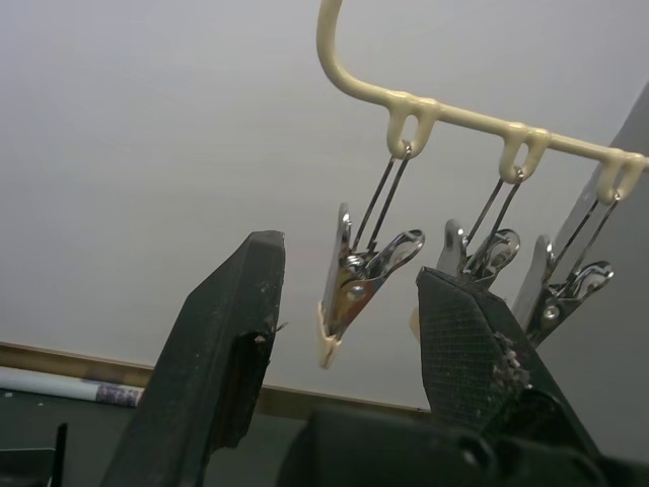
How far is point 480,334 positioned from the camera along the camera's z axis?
0.07 meters

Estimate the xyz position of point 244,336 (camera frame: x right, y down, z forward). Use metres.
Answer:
(-0.013, 0.015, 0.064)

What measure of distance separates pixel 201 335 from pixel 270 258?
23mm

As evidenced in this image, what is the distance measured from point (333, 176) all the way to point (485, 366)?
543mm

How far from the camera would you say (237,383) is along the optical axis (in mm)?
65

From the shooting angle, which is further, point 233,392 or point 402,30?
point 402,30

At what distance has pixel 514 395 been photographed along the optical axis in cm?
6.2

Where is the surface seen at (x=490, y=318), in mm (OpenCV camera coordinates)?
(31, 14, 73)

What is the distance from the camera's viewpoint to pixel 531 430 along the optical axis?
61mm

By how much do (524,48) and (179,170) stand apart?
0.52m

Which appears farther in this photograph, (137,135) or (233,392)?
(137,135)

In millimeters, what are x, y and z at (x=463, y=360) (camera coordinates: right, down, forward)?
(26, 22, 75)

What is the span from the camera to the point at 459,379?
7.5 centimetres

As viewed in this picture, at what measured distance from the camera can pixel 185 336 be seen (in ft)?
0.21

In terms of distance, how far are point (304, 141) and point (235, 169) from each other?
11.4 centimetres

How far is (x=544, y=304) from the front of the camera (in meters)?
0.23

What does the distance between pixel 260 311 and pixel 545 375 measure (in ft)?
0.16

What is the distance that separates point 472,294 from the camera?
0.08m

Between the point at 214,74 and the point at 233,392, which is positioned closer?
the point at 233,392

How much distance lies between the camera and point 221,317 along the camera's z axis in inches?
2.59

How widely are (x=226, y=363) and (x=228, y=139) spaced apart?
0.56 metres
